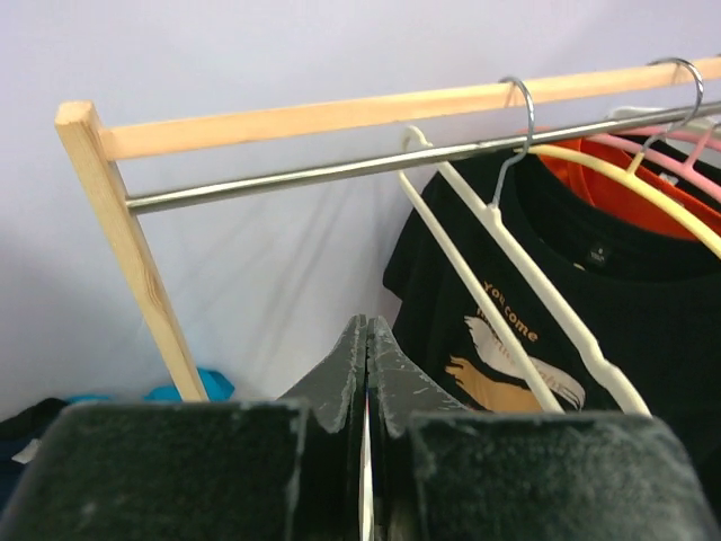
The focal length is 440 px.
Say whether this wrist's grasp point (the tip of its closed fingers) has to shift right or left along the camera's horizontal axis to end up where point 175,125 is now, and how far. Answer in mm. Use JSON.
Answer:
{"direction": "left", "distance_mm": 88}

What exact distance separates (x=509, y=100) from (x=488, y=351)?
0.315m

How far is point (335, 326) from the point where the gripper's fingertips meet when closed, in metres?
0.562

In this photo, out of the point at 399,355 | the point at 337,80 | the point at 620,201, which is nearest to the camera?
the point at 399,355

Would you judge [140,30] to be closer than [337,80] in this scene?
Yes

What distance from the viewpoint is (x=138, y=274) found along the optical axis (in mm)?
224

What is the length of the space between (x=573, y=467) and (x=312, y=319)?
65.7 cm

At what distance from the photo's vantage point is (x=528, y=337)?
44.7 centimetres

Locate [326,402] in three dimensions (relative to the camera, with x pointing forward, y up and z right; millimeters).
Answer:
(79, -24, -7)

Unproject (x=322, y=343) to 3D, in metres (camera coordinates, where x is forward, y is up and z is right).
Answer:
(0.722, -0.118, -0.071)

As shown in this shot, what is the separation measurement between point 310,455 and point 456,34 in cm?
51.3

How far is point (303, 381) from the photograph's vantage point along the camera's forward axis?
9.3 centimetres

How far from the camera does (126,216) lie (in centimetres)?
20.6

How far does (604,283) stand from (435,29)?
30.5cm

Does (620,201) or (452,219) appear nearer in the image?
(620,201)

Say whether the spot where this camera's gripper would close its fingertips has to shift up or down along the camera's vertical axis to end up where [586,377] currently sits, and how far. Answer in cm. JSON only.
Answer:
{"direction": "down", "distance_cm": 7.7}

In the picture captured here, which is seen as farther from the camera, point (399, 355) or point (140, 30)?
point (140, 30)

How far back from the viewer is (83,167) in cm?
18.5

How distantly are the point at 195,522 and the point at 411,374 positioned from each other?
0.227ft

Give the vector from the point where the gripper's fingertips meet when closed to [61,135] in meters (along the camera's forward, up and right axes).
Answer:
(0.027, 0.074, -0.125)

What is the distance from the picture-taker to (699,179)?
329mm

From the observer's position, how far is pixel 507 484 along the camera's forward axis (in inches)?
1.19

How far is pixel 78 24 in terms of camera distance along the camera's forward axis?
351mm

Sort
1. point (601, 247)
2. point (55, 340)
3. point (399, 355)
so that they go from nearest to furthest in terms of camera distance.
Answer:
point (399, 355) → point (601, 247) → point (55, 340)

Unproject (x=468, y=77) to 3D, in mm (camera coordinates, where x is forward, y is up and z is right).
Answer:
(502, 222, 117)

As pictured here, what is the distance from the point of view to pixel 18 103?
37.2 cm

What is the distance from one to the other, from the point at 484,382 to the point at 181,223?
399 millimetres
